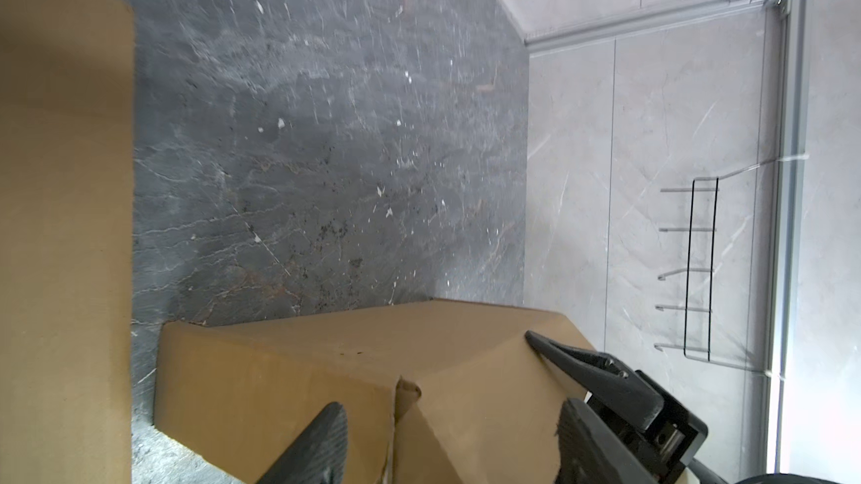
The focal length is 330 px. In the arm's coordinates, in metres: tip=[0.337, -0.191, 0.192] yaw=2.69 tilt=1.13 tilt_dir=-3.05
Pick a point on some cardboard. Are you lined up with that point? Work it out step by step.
Cardboard: at (446, 390)
Spot straight below the gripper: (315, 383)
Error right in the picture ~ 0.023 m
Error up in the picture ~ -0.002 m
Picture right, in the arm's axes = (cos(yaw), sin(yaw)) = (cos(2.69), sin(2.69)) = (-0.900, 0.436)
Picture up, in the arm's axes = (-sin(yaw), cos(yaw)) = (-0.436, -0.900)
Move = error right * picture right + error up * picture up = 0.023 * (-0.900, 0.436) + (-0.002) * (-0.436, -0.900) = (-0.020, 0.012) m
Goal = tip + move = (0.337, -0.191) + (-0.020, 0.012) = (0.317, -0.179) m
Distance to move = sqrt((-0.020)**2 + 0.012**2) = 0.023 m
Lined up (within 0.02 m)? 0.023 >= 0.02, so no
